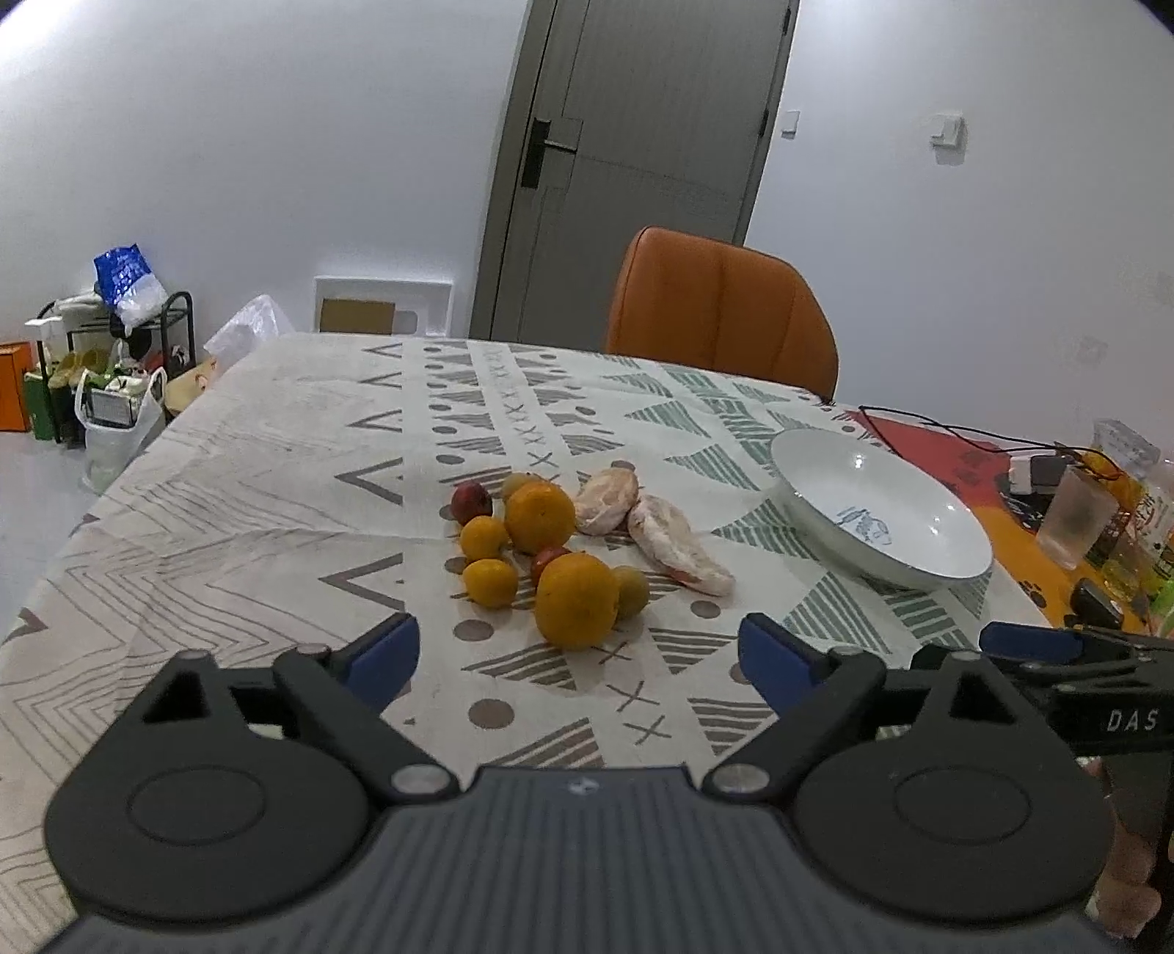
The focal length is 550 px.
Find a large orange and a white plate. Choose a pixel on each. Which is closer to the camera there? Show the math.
Large orange: pixel (540, 511), depth ≈ 28.6 cm
White plate: pixel (878, 511), depth ≈ 42.0 cm
Depths: 28.6 < 42.0
Closer to the camera: large orange
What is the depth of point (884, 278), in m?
1.13
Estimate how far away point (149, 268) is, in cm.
128.9
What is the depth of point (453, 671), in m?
0.22
